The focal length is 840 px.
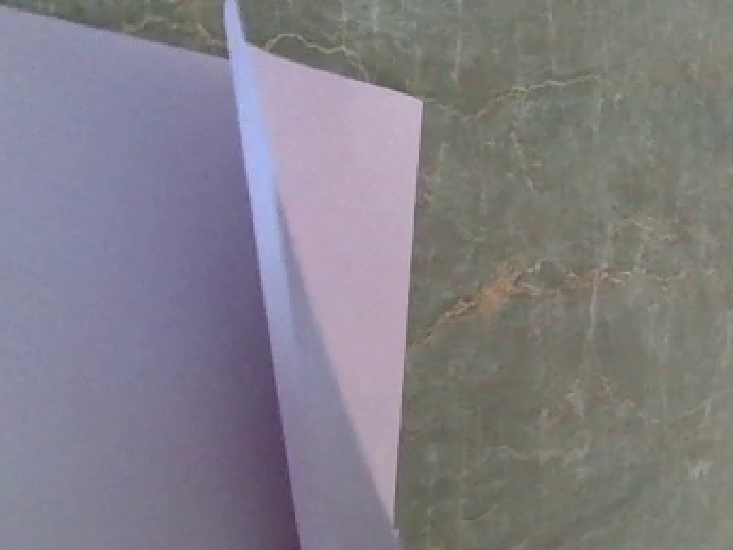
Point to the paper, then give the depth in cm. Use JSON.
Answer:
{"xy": [124, 332], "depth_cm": 14.6}

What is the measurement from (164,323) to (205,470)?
3.1 centimetres

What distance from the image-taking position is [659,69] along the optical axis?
0.988 feet

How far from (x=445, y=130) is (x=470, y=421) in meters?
0.079

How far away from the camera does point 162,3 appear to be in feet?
0.483

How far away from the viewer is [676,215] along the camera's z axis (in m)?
0.326

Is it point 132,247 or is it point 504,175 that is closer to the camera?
point 132,247

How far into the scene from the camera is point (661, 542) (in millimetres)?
347

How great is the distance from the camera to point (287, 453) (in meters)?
0.167

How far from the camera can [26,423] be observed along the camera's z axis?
0.442 feet

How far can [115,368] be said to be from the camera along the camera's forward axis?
14.6cm

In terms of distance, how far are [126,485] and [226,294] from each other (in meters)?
0.039

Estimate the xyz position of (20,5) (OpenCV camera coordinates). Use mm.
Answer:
(-51, -40, 129)

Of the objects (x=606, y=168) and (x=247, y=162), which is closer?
(x=247, y=162)

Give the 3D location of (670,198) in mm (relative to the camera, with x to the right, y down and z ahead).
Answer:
(119, -30, 319)

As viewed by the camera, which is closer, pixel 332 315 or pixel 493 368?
pixel 332 315

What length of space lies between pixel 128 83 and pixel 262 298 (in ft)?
0.158

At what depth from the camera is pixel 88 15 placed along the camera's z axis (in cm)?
13.7
